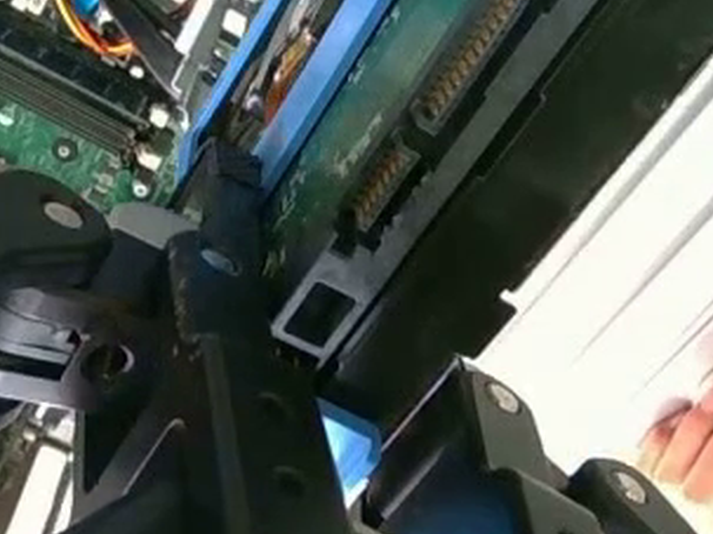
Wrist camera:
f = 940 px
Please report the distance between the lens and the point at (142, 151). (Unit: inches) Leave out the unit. 15.6
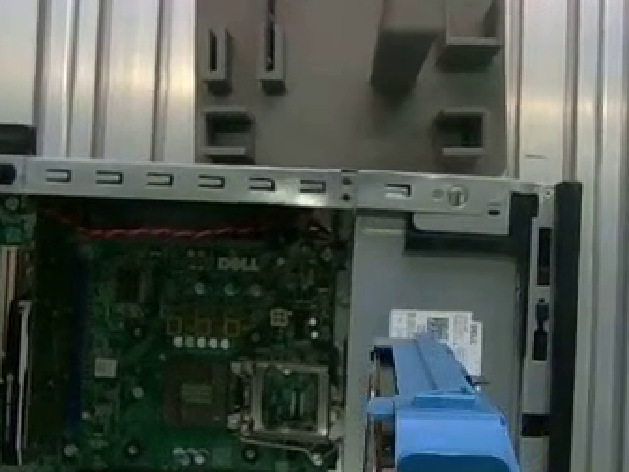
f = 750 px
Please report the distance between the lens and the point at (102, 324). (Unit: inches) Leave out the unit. 19.2
